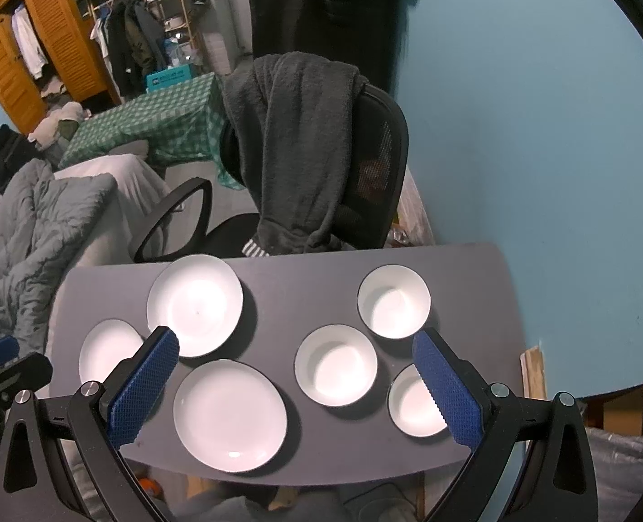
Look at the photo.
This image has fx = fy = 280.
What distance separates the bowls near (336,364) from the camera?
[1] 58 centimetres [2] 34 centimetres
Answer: [2]
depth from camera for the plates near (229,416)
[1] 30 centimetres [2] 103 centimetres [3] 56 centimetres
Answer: [1]
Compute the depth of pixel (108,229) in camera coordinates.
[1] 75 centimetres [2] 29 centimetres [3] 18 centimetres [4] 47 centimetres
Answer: [1]
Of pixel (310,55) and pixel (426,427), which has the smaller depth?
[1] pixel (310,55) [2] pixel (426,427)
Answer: [2]
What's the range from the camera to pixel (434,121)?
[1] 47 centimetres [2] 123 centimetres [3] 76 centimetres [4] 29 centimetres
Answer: [3]
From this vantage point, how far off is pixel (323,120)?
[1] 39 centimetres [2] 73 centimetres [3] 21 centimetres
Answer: [1]
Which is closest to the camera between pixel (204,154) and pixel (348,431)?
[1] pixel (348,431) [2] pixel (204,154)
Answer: [1]
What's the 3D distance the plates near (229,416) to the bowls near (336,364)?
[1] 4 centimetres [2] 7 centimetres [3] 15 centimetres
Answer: [3]
